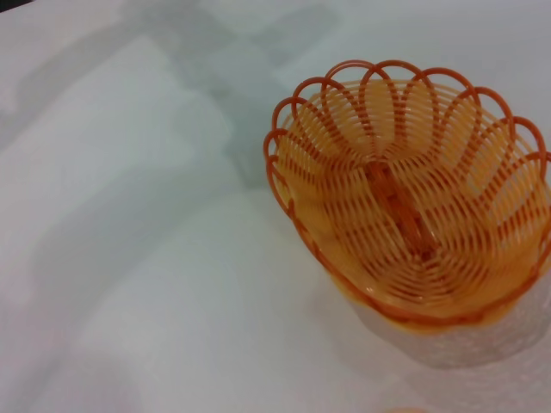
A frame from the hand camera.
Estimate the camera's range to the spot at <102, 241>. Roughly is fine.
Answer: 350 mm
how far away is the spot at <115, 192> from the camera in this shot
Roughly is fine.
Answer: 380 mm
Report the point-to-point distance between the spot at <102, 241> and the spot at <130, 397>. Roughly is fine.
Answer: 116 mm
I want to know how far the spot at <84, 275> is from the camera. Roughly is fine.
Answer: 332 mm
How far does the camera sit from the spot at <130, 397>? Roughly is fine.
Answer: 273 mm
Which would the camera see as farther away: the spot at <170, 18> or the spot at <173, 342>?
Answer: The spot at <170, 18>
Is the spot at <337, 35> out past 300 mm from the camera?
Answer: Yes
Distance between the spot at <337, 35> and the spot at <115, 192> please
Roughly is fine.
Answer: 242 mm
